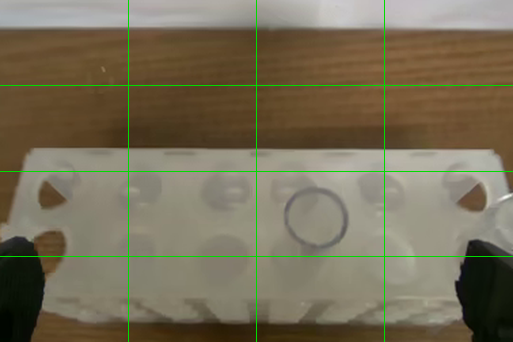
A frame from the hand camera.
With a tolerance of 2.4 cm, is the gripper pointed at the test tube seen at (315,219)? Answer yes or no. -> no
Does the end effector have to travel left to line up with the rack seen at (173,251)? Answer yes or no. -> yes
